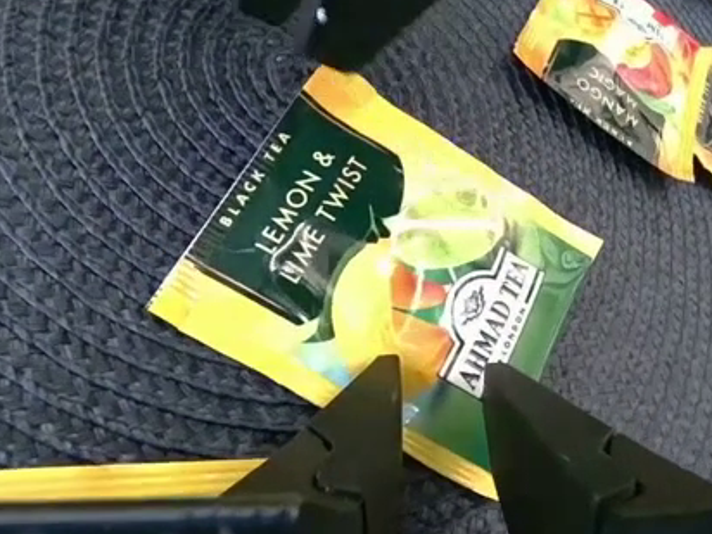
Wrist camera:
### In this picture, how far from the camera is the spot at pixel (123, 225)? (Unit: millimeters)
104 millimeters

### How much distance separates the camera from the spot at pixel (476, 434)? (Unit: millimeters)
109 millimeters

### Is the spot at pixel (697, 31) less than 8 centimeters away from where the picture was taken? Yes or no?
no

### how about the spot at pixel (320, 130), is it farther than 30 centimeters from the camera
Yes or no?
no

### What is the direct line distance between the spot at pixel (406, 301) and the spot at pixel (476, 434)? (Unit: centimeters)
3.0 centimeters

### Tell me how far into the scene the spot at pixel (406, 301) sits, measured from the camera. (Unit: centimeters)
11.4 centimeters

